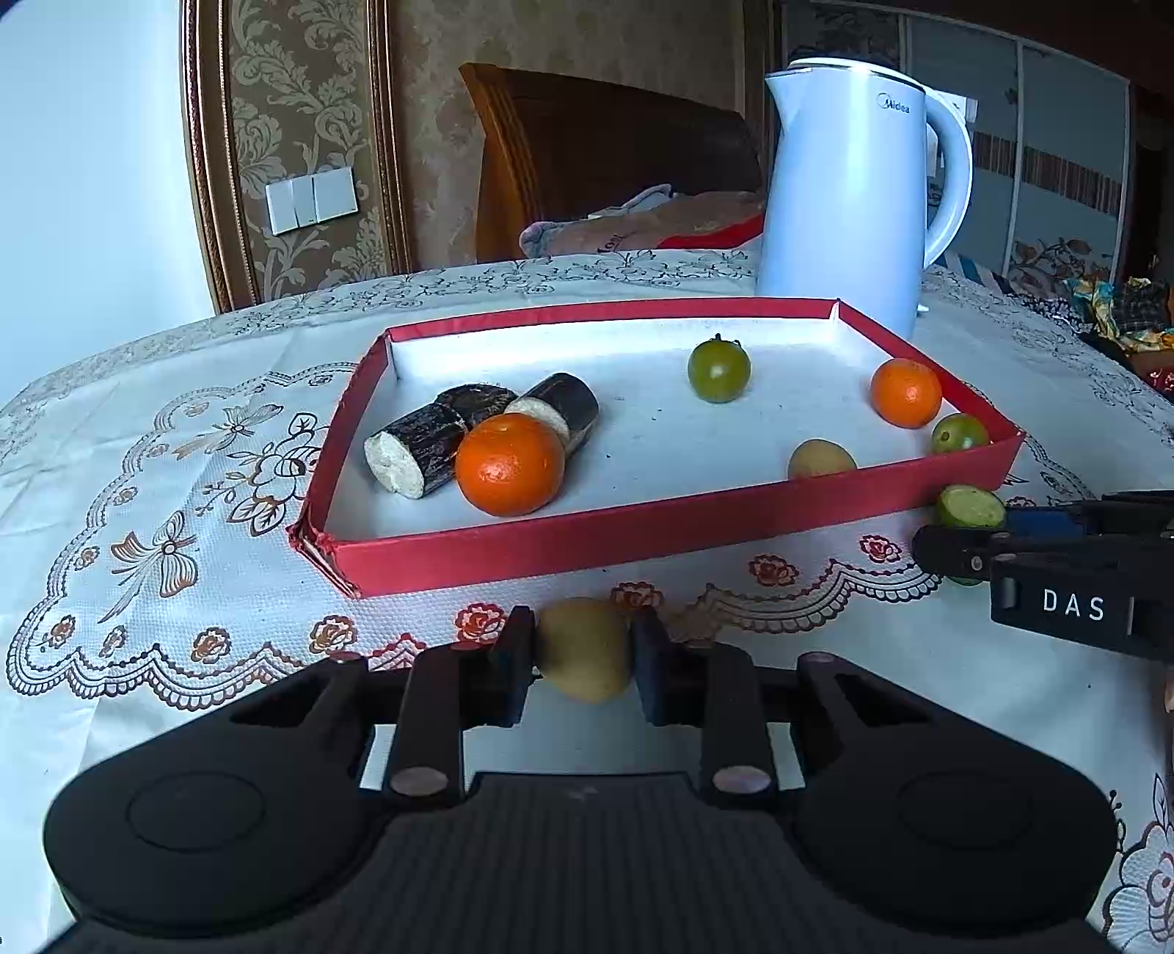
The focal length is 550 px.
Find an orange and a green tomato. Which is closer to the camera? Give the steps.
Orange: pixel (511, 461), depth ≈ 20.4 cm
Green tomato: pixel (719, 365), depth ≈ 27.7 cm
Depths: 20.4 < 27.7
Closer to the camera: orange
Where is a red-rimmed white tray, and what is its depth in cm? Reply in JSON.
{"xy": [674, 472], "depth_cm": 24.4}
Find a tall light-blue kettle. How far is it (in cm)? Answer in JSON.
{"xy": [845, 233], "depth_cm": 35.9}
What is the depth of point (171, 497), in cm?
23.6
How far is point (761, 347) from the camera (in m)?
0.353
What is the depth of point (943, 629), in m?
0.165
